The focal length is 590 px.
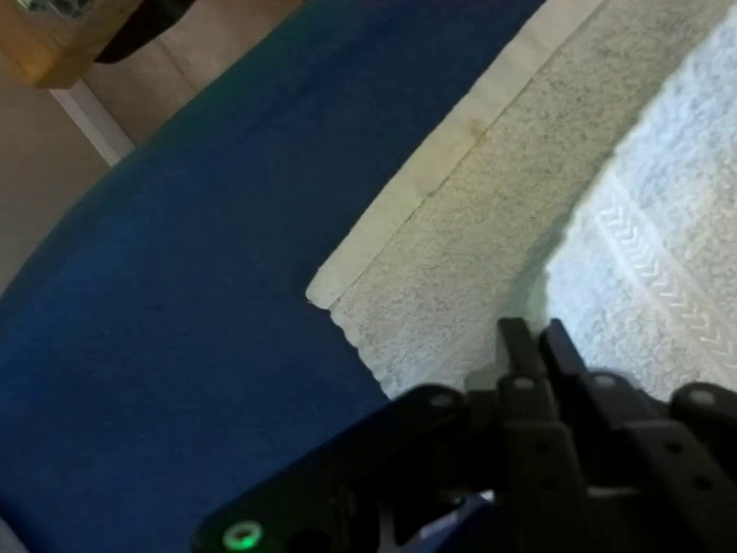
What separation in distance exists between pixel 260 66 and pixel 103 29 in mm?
195

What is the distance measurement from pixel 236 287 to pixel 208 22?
3.659ft

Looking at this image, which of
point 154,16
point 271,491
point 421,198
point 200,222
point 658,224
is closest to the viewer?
point 271,491

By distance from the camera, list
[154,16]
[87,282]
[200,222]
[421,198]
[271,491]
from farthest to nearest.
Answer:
[154,16]
[87,282]
[200,222]
[421,198]
[271,491]

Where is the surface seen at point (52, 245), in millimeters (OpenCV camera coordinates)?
(-141, -14, 282)

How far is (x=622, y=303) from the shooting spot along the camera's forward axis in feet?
0.675

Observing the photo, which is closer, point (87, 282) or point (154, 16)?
point (87, 282)

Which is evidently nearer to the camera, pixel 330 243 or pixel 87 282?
pixel 330 243

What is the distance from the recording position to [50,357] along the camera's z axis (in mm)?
294

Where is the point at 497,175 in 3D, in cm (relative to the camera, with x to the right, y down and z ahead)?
(4.8, -3.7, 21.4)

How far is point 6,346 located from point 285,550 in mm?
268

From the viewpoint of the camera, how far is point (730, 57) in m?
0.183

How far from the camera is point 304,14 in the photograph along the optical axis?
22.1 centimetres

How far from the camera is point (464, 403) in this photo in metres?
0.121

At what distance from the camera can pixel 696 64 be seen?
0.187m

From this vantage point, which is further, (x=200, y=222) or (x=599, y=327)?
(x=200, y=222)

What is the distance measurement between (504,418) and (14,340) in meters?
0.268

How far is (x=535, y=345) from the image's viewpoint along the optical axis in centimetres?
14.7

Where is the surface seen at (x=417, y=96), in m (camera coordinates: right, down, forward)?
(0.018, -0.066, 0.218)

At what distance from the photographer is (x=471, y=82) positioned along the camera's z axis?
212 mm

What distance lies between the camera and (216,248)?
255 mm

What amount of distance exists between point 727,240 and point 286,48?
0.173 metres

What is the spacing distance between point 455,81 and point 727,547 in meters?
0.178
